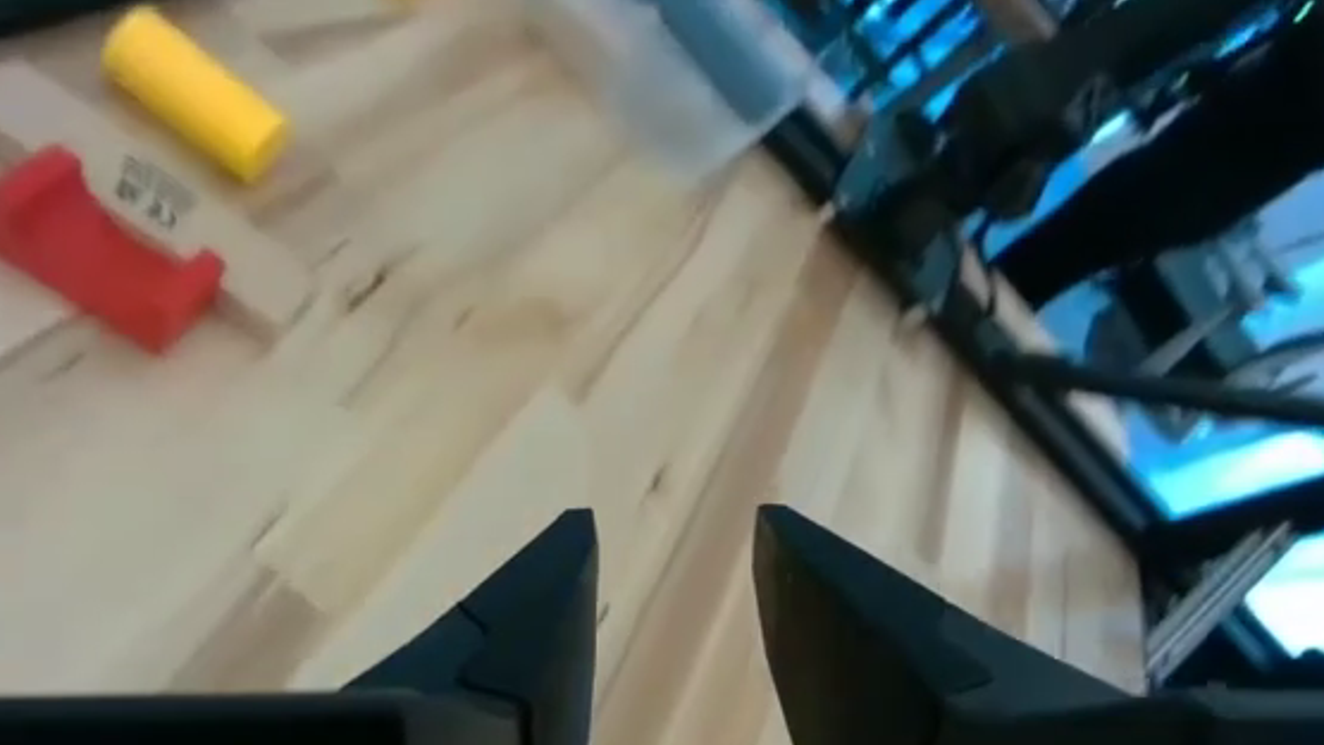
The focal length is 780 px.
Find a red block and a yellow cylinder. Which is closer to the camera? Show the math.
Red block: at (99, 247), depth: about 24.8 cm
Yellow cylinder: at (194, 91), depth: about 28.3 cm
Comparison: 24.8 < 28.3
Closer: red block
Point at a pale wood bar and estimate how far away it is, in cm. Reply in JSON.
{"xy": [275, 268], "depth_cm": 28.9}
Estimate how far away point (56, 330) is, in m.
0.244
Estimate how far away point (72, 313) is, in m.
0.249
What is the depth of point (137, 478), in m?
0.239
